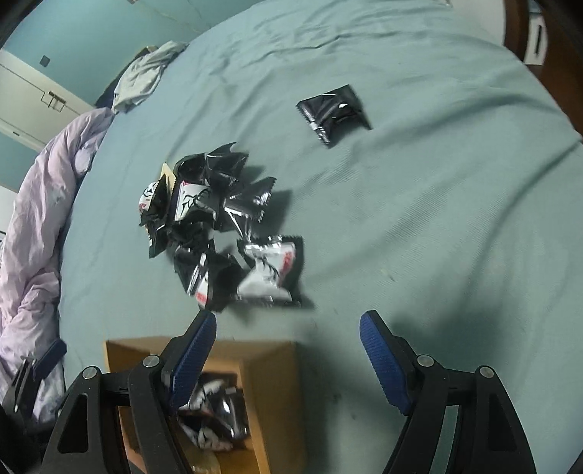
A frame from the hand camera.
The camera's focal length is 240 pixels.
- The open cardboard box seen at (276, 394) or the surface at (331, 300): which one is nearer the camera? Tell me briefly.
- The open cardboard box seen at (276, 394), it seems.
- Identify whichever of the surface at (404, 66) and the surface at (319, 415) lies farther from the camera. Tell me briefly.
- The surface at (404, 66) is more distant.
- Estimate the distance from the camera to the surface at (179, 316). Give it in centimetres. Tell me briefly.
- It's 23.1 centimeters away.
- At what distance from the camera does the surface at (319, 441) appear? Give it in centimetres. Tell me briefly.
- 14.7 centimeters or so.
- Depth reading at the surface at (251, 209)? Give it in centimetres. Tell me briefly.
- 19.7 centimeters, roughly.
